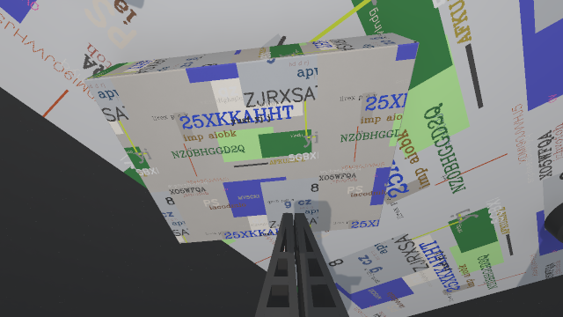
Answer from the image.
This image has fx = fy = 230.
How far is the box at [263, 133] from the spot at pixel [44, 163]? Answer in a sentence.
The distance from the box at [263, 133] to the spot at pixel [44, 163] is 1.572 m.
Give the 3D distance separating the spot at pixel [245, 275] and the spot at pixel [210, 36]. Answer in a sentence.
The spot at pixel [245, 275] and the spot at pixel [210, 36] are 2.001 m apart.
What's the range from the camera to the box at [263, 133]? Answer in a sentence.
Looking through the camera, the box at [263, 133] is about 0.168 m away.
